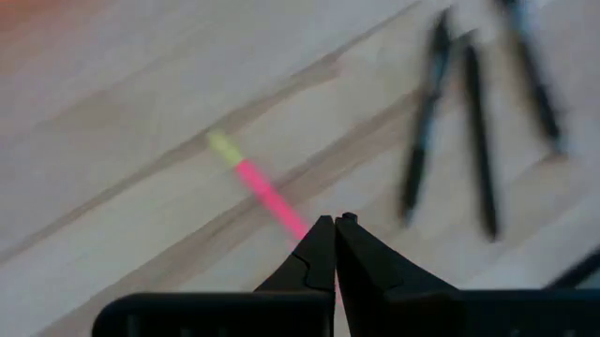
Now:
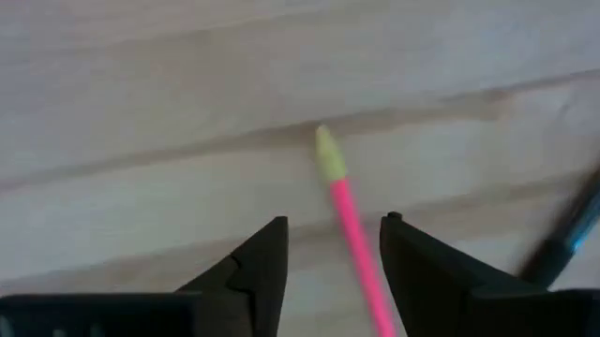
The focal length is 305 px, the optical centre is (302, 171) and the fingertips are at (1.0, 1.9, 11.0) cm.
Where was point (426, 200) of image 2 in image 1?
[315, 151]
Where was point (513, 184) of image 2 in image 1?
[372, 116]
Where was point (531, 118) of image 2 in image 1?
[361, 66]
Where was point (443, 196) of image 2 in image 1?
[327, 142]
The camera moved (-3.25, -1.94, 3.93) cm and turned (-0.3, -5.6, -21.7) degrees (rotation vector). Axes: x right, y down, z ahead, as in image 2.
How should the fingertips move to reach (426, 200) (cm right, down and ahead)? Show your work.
Match in image 1: (315, 151)
Lens distortion: small
Without the rotation = (315, 151) rotated by (0.3, 5.6, 21.7) degrees = (351, 161)
Shift in x = 351 − 426 = -75 px
Pixels from centre = 351 − 302 = 49 px
Depth = (focal length × move right − pixels from centre × move ahead) / shift = (305 × (-3.25) − 49 × 3.93) / (-75) = (-991.25 − 192.57) / (-75) = -1183.82 / (-75) = 15.8 cm
Right of the camera = (x − centre x) × depth / focal length = (426 − 302) × 15.8 / 305 = 6.4 cm
Down from the camera = (y − centre y) × depth / focal length = (200 − 171) × 15.8 / 305 = 1.5 cm
From the fingertips = (right, down, depth) − fingertips = (6.4, 1.5, 15.8) − (1.0, 1.9, 11.0) = (5.4, -0.4, 4.8) cm
Between the fingers? no
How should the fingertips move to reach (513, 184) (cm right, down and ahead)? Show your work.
Match in image 1: (372, 116)
Lens distortion: small
Without the rotation = (372, 116) rotated by (0.3, 5.6, 21.7) degrees = (420, 149)
Shift in x = 420 − 513 = -93 px
Pixels from centre = 420 − 302 = 118 px
Depth = (focal length × move right − pixels from centre × move ahead) / shift = (305 × (-3.25) − 118 × 3.93) / (-93) = (-991.25 − 463.74) / (-93) = -1454.99 / (-93) = 15.6 cm
Right of the camera = (x − centre x) × depth / focal length = (513 − 302) × 15.6 / 305 = 10.8 cm
Down from the camera = (y − centre y) × depth / focal length = (184 − 171) × 15.6 / 305 = 0.7 cm
From the fingertips = (right, down, depth) − fingertips = (10.8, 0.7, 15.6) − (1.0, 1.9, 11.0) = (9.8, -1.2, 4.6) cm
Between the fingers? no
